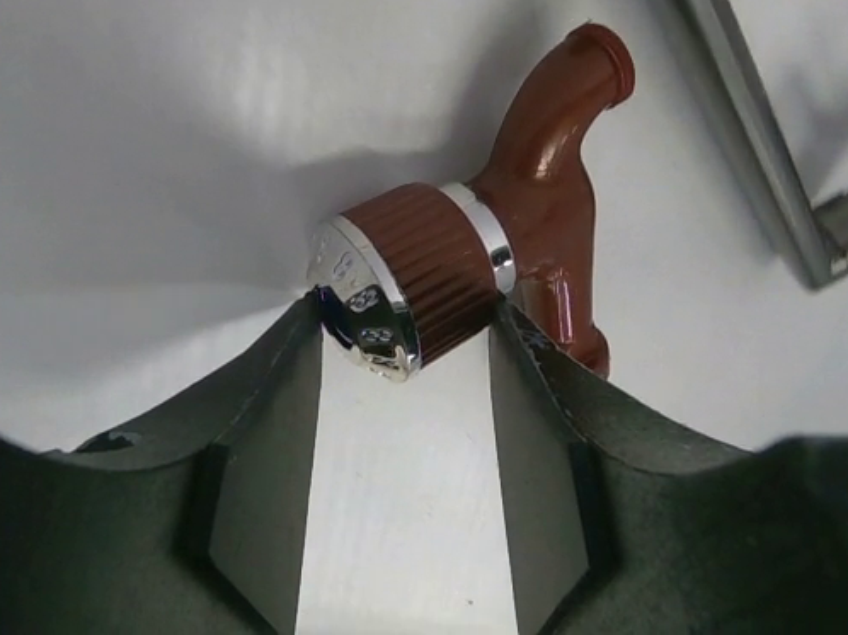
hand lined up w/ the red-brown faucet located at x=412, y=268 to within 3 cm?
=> yes
